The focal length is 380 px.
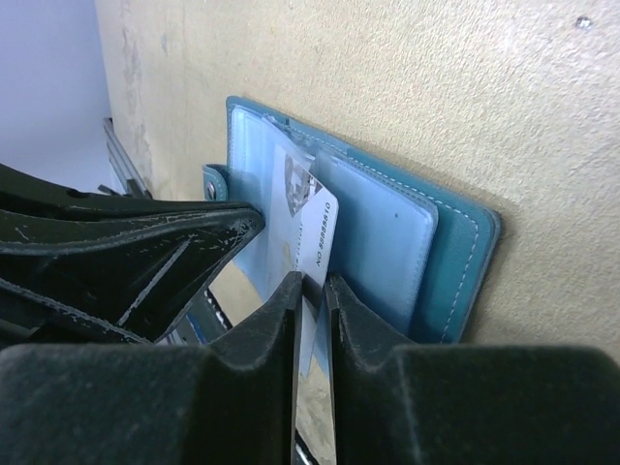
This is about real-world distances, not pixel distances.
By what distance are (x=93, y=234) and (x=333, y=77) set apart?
10.9 cm

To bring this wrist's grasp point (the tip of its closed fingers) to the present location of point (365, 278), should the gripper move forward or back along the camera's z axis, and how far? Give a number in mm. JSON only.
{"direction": "back", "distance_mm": 22}

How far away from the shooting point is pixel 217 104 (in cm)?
22.8

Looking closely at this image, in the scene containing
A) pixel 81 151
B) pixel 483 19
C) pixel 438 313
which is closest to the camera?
pixel 483 19

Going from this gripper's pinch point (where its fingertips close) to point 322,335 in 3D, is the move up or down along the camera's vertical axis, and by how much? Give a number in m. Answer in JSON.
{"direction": "down", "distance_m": 0.024}

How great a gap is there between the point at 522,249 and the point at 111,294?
0.157m

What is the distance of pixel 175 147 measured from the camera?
1.067 ft

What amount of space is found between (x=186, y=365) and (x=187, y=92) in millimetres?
275

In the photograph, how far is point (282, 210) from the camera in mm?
160

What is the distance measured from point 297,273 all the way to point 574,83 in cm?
9.7

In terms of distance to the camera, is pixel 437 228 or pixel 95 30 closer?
pixel 437 228

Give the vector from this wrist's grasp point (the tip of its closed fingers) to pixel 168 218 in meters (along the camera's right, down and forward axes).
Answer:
(-0.063, -0.024, 0.015)

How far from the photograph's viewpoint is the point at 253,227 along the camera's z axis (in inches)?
7.21

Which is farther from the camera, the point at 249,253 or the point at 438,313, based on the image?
the point at 249,253

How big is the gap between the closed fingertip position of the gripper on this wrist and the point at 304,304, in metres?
0.013

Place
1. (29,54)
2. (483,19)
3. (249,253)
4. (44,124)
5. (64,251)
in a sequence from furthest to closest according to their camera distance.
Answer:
1. (44,124)
2. (29,54)
3. (249,253)
4. (64,251)
5. (483,19)

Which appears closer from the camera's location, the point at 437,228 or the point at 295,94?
the point at 437,228

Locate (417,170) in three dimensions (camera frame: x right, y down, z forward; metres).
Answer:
(0.030, -0.020, 0.112)

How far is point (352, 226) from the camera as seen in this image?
0.128 meters

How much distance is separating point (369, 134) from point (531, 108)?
0.173 feet

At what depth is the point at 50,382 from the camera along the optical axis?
1.27 inches

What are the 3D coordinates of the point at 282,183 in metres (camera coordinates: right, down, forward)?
(-0.014, -0.022, 0.156)

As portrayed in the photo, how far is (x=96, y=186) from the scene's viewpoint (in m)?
0.685

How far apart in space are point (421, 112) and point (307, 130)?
54mm

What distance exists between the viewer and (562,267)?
0.273 feet

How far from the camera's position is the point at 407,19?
0.104 m

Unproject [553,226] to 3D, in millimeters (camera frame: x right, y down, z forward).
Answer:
(52, -3, 83)
